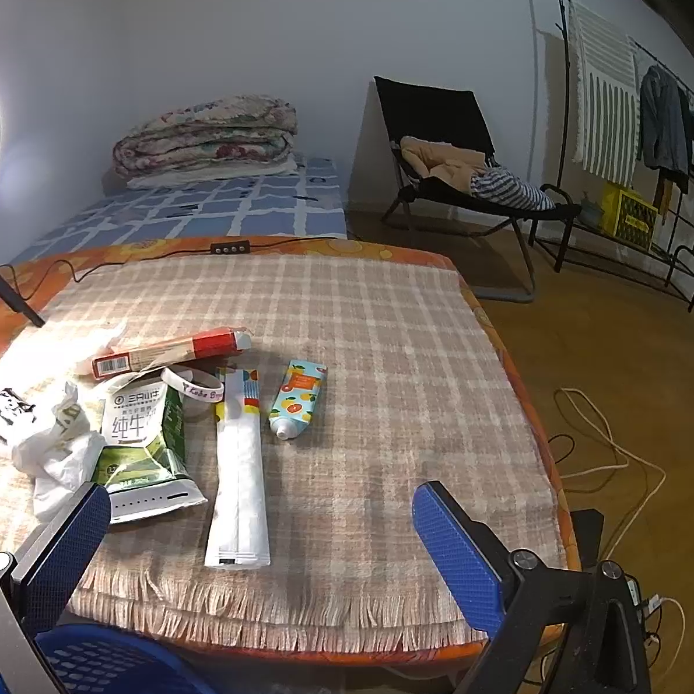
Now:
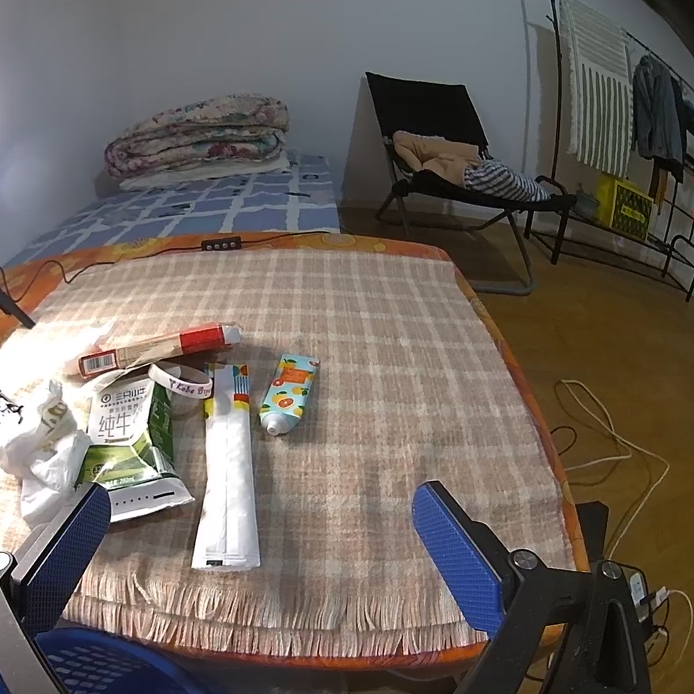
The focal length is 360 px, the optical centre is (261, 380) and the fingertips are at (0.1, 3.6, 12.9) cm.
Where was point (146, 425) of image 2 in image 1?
[160, 427]
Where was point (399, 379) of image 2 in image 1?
[403, 387]
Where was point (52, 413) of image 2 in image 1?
[67, 413]
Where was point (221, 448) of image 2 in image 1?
[233, 451]
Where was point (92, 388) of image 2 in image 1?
[106, 390]
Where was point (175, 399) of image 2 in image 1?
[187, 402]
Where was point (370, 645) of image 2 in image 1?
[371, 641]
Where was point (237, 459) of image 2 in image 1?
[248, 462]
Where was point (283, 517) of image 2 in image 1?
[291, 518]
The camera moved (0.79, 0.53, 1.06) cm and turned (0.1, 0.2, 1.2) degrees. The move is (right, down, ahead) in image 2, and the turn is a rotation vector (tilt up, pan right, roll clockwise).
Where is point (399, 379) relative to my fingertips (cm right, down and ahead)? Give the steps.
In image 1: (403, 387)
Lens distortion: small
With the camera's turn undone = (403, 387) rotated by (-0.1, -0.2, -1.2) degrees = (402, 385)
Shift in y = 385 - 379 = 6 px, too small to triangulate
Depth ≈ 33.5 cm
Right of the camera ≈ 13.5 cm
Down from the camera ≈ -0.1 cm
From the fingertips = (right, down, depth) - fingertips = (13.5, -0.1, 33.5) - (0.1, 3.6, 12.9) = (13.4, -3.7, 20.6) cm
Would closing now pinch that exact spot? no
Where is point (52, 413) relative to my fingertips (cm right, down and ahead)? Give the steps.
In image 1: (67, 413)
Lens distortion: too large to triangulate
Depth ≈ 25.9 cm
Right of the camera ≈ -17.2 cm
Down from the camera ≈ 2.7 cm
From the fingertips = (right, down, depth) - fingertips = (-17.2, 2.7, 25.9) - (0.1, 3.6, 12.9) = (-17.3, -0.9, 13.0) cm
Would closing now pinch that exact spot? no
